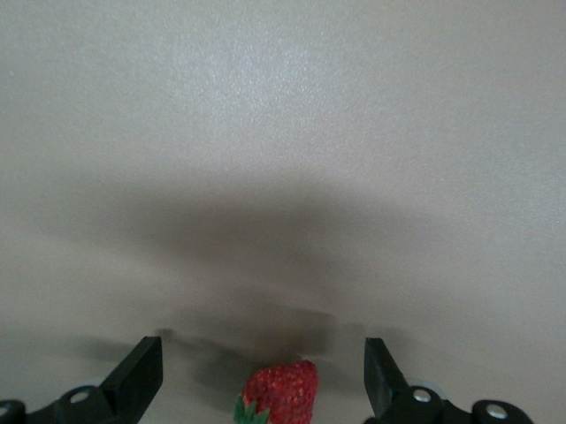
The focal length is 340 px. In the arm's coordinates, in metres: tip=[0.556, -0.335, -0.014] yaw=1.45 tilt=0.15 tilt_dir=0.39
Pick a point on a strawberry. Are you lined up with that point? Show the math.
Strawberry: at (279, 392)
Where the gripper would land: (264, 345)
Error right in the image: about 0.006 m
Error up in the image: about -0.006 m
Image right, in the arm's axes = (cos(yaw), sin(yaw)) = (cos(1.45), sin(1.45)) = (0.121, 0.993)
Image up, in the arm's axes = (-sin(yaw), cos(yaw)) = (-0.993, 0.121)
Move = error right * image right + error up * image up = 0.006 * (0.121, 0.993) + (-0.006) * (-0.993, 0.121) = (0.007, 0.005) m
New position = tip + move = (0.556, -0.335) + (0.007, 0.005) = (0.563, -0.330) m
Length of the move = sqrt(0.007^2 + 0.005^2) = 0.009 m
Lined up (within 0.02 m)? 0.009 < 0.02, so yes
